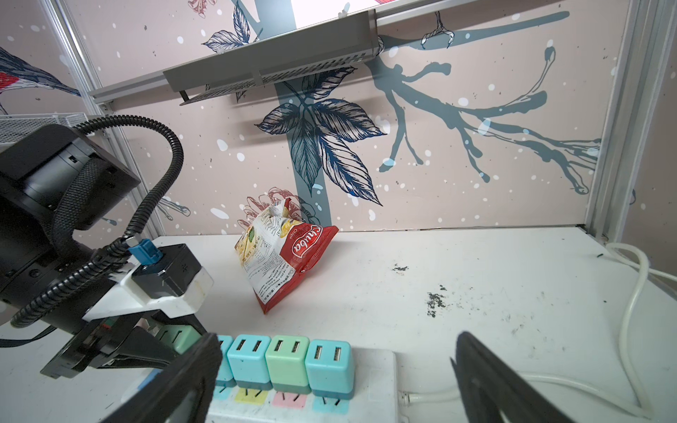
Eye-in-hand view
[request] If the white power strip at [374, 369] rolls and bumps the mint-green plug at [176, 336], does the mint-green plug at [176, 336] get pushed right or left as the camera sees it?
(A) left
(B) right
[reply] A
[request] If this picture were rotated 180 degrees, would the white power strip at [374, 369] end up to the left or right of the mint-green plug at [176, 336]?
(A) right
(B) left
[reply] B
